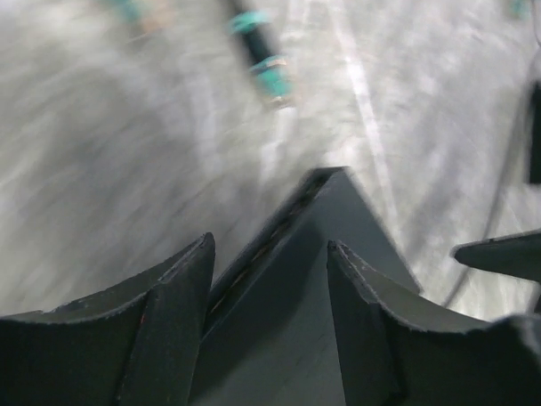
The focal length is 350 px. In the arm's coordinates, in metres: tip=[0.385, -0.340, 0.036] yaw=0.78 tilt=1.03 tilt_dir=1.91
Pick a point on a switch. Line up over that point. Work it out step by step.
Switch: pixel (298, 290)
Going straight down, the gripper lands at: (247, 241)
Gap right in the image ≈ 0.017 m
Gap up in the image ≈ -0.023 m
Image right, in the arm's axes = (cos(yaw), sin(yaw)) = (cos(0.78), sin(0.78)) = (0.711, 0.703)
Image up, in the arm's axes = (-sin(yaw), cos(yaw)) = (-0.703, 0.711)
Move = gap right * image right + gap up * image up = 0.017 * (0.711, 0.703) + (-0.023) * (-0.703, 0.711) = (0.028, -0.004) m
New position = tip + move = (0.385, -0.340) + (0.028, -0.004) = (0.413, -0.344) m
Distance to move = sqrt(0.028^2 + (-0.004)^2) = 0.028 m
Already lined up (within 0.02 m)? 0.028 >= 0.02, so no
